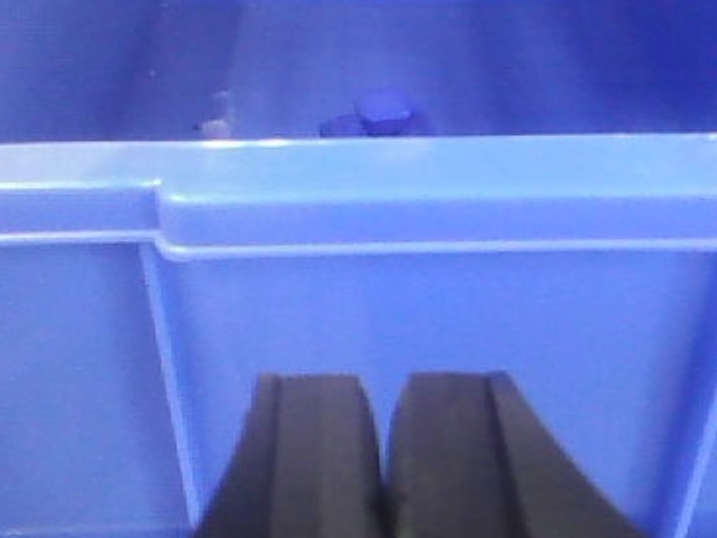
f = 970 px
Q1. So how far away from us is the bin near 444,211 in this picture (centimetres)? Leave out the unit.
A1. 19.2

